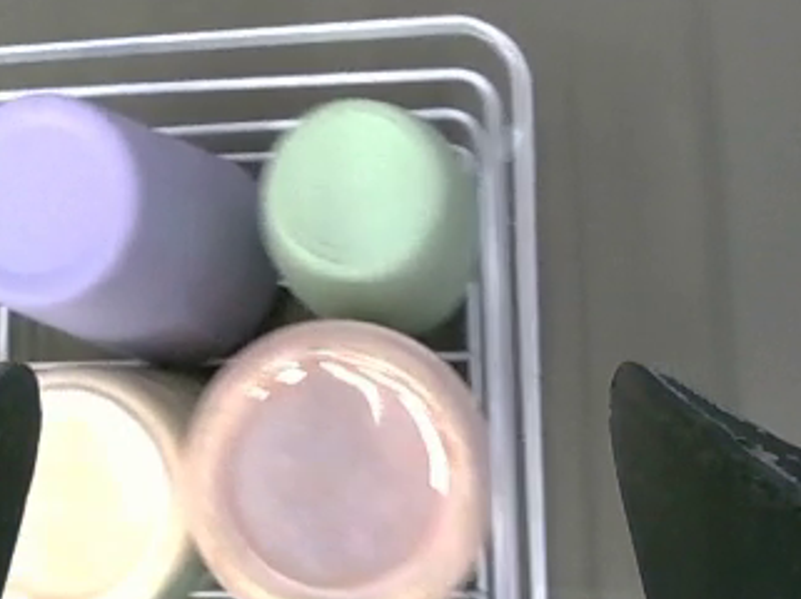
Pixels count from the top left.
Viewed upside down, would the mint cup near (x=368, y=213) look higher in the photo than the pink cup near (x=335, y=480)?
no
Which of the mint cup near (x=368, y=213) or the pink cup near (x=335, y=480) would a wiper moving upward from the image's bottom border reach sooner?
the pink cup
